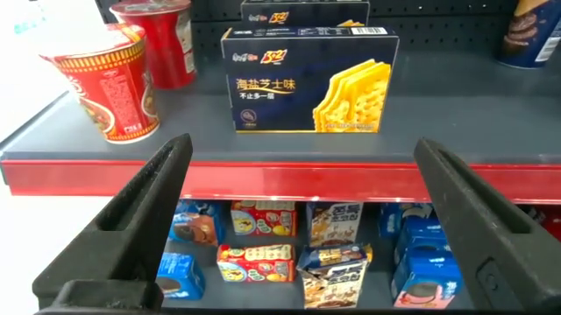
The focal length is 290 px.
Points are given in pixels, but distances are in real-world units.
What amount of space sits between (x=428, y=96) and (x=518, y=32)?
0.607 ft

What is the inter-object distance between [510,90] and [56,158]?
1.887ft

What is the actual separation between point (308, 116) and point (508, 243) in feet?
0.811

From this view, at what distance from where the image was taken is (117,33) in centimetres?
29.1

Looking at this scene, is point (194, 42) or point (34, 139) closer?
point (34, 139)

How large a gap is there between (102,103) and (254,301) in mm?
458

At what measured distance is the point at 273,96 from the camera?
297mm

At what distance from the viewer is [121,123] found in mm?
315

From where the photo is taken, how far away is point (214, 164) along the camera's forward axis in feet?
0.997

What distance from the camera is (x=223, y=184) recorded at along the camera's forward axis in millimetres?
310

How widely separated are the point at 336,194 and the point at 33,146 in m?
0.354

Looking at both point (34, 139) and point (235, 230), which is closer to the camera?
point (34, 139)

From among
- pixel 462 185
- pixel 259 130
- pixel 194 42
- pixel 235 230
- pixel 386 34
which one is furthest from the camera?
pixel 235 230

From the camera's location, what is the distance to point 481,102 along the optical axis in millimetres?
363

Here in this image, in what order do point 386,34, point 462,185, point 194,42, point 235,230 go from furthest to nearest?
point 235,230 > point 194,42 > point 386,34 > point 462,185

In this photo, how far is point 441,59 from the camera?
46.5 cm

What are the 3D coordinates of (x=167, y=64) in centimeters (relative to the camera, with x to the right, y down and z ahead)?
(-15.4, -13.7, 40.1)

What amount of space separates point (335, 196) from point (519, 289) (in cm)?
22.8

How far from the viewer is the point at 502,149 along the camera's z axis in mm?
292

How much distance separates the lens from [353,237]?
0.636 m

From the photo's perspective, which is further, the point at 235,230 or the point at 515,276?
the point at 235,230

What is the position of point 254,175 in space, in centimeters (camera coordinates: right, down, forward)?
(-2.6, 1.3, 30.2)

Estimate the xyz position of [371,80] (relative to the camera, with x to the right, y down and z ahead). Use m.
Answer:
(0.088, -0.079, 0.277)
